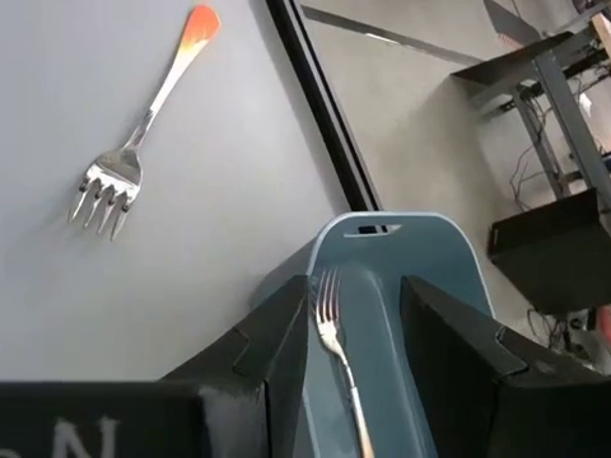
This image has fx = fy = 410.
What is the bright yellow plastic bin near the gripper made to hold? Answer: The bin isn't yellow but blue-grey, and the photo doesn't show what it was made to hold.
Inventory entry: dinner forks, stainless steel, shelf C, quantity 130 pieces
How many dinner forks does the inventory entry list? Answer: The entry lists 130 pieces.
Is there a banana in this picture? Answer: No, there isn't.
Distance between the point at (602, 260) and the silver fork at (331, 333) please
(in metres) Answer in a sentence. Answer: The 3D distance between the point at (602, 260) and the silver fork at (331, 333) comes to 2.14 m.
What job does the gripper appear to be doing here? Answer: It seems to be sorting cutlery, probably moving forks between the table and the container.
